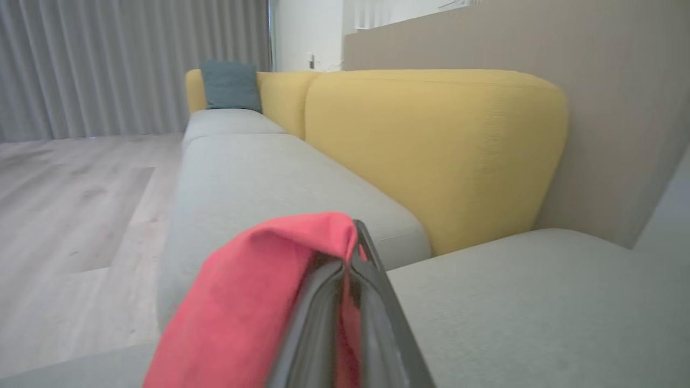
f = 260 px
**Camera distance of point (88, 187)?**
Maybe 149.7 centimetres.

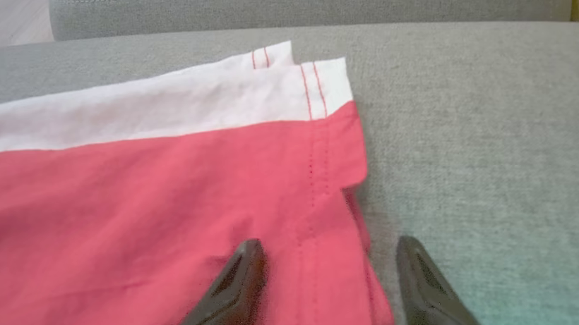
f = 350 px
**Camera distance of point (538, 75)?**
Maybe 13.4 centimetres.

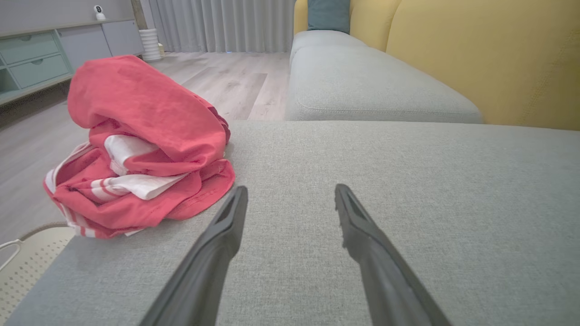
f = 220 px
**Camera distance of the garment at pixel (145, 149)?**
Maybe 23.2 centimetres.

